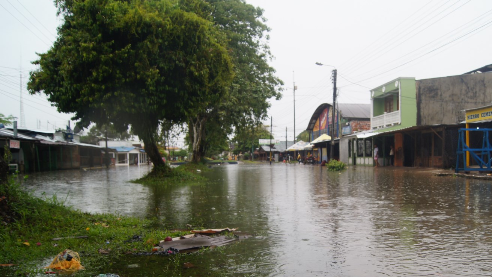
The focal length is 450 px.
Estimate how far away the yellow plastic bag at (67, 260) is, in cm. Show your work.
Opposite edges: (47, 267), (84, 268)
Actual span ≈ 21.2 cm
Span in the image = sqrt((84 - 47)^2 + (268 - 267)^2) = 37 px
Depth = focal length * actual span / span in the image = 450 * 21.2 / 37 = 257.8 cm
